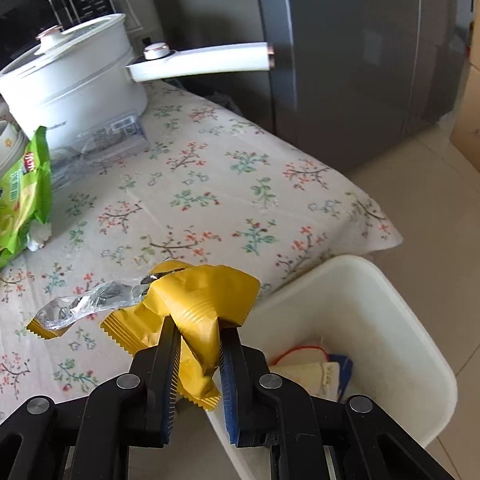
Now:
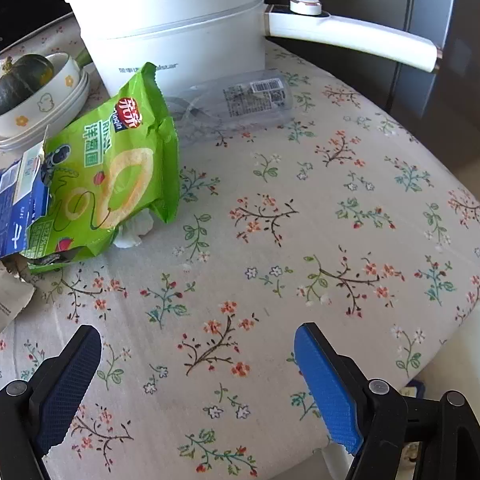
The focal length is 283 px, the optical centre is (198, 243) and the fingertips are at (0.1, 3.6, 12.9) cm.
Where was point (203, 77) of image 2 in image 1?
[85, 126]
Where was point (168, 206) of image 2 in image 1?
[44, 215]
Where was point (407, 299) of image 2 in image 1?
[221, 255]
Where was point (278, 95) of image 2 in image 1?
[131, 128]
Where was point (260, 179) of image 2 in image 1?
[122, 191]
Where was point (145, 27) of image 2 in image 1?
[43, 99]
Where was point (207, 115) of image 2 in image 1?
[95, 154]
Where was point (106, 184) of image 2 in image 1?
[19, 209]
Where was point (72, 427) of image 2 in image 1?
out of view
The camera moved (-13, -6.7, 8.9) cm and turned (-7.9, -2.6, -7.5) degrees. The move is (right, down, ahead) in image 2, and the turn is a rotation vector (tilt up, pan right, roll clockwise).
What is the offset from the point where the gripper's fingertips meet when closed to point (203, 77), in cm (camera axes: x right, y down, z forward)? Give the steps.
Same point in image 1: (85, 126)
Lens distortion: too large to triangulate
Depth ≈ 27.1 cm
Right of the camera ≈ 0.6 cm
Down from the camera ≈ -18.2 cm
From the fingertips = (right, down, depth) - fingertips = (0.6, -18.2, 27.1) - (0.1, 3.6, 12.9) = (0.5, -21.8, 14.2) cm
Is that point where the fingertips would close? no
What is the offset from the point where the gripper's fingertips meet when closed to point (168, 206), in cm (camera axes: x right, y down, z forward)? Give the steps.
Same point in image 1: (44, 215)
Lens distortion: too large to triangulate
Depth ≈ 19.4 cm
Right of the camera = (x - centre x) × depth / focal length = (168 - 198) × 19.4 / 283 = -2.1 cm
Down from the camera = (y - centre y) × depth / focal length = (206 - 243) × 19.4 / 283 = -2.5 cm
From the fingertips = (right, down, depth) - fingertips = (-2.1, -2.5, 19.4) - (0.1, 3.6, 12.9) = (-2.2, -6.1, 6.5) cm
Is that point where the fingertips would close? no
